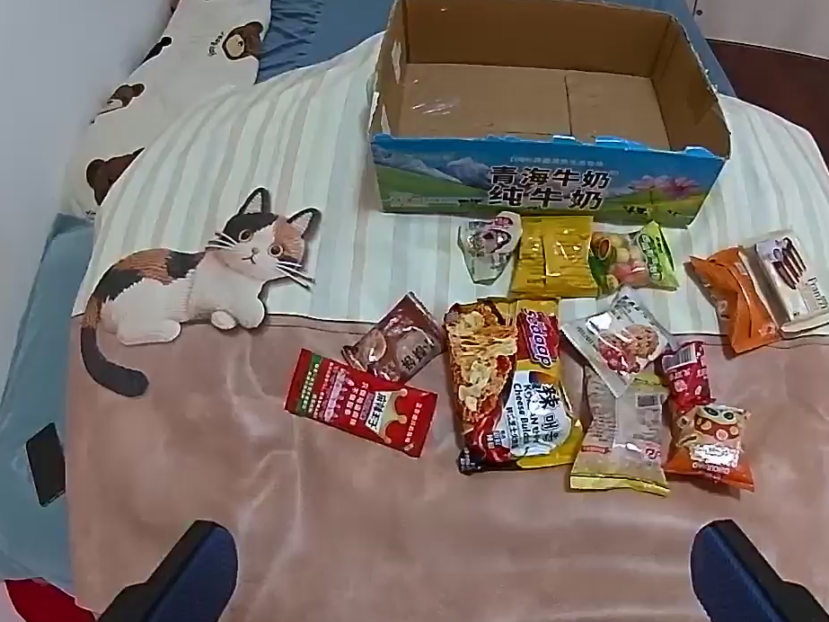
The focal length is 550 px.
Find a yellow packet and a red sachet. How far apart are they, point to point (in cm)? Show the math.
Yellow packet: pixel (553, 258), depth ≈ 55.5 cm
Red sachet: pixel (361, 402), depth ≈ 53.6 cm
Difference in the image plane ≈ 24.3 cm
Depth difference = 55.5 - 53.6 = 1.9 cm
Distance = √(difference in the image plane² + depth difference²) = √(24.3² + 1.9²) = 24.4 cm
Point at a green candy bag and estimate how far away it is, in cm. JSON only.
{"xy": [633, 258], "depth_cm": 56.2}
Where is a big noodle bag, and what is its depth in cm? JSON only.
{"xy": [512, 385], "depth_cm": 51.3}
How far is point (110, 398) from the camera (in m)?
0.529
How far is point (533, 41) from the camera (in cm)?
62.7
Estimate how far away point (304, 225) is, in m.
0.592
